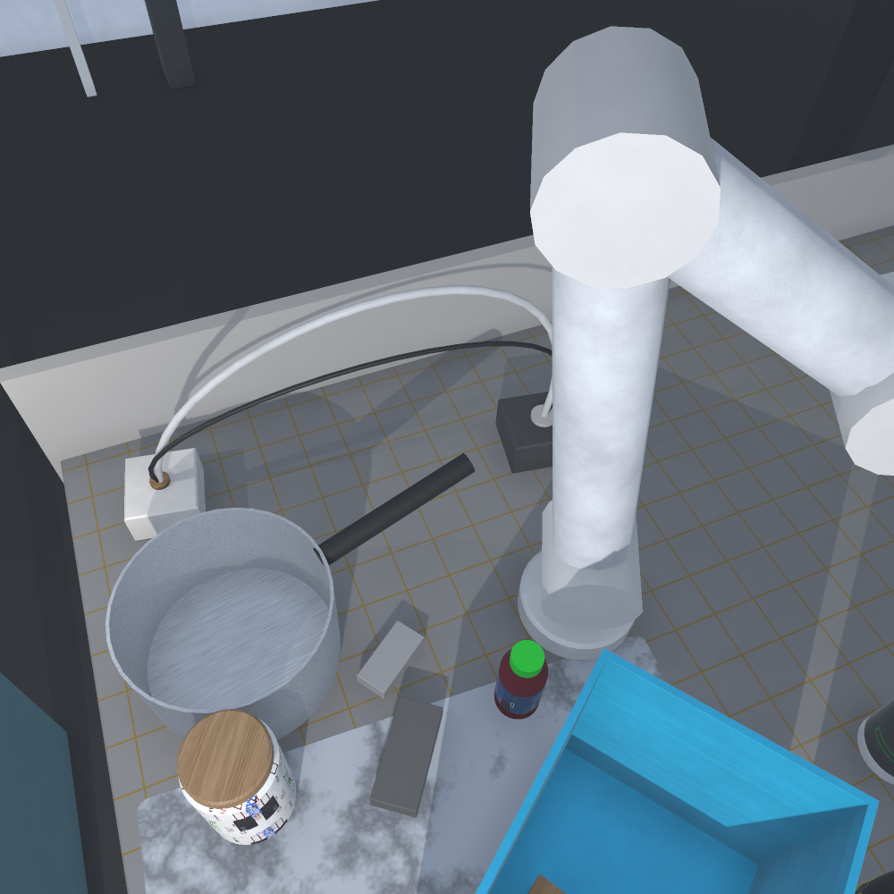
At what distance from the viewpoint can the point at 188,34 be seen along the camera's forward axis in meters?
3.107

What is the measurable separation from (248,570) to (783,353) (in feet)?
1.935

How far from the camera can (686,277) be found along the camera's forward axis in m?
0.448

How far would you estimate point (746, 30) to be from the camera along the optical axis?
3.240m

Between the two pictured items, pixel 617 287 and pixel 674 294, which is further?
pixel 674 294

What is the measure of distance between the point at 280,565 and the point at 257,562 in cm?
2.5

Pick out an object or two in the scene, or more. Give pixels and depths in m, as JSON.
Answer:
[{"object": "pot", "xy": [241, 611], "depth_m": 0.833}]

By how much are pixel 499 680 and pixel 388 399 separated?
40.9 cm

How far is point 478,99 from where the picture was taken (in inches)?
113.29

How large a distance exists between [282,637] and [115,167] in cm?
225.8

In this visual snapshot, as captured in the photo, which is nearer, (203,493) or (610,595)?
(610,595)

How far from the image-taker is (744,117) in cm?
285.1

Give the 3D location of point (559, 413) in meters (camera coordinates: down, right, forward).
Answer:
(-0.024, 0.080, 0.574)

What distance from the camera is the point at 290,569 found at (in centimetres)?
84.7

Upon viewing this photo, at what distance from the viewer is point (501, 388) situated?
1.032m

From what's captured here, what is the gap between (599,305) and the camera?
18.37 inches

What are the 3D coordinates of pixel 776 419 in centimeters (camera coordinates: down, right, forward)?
(-3.4, 41.6, 101.2)
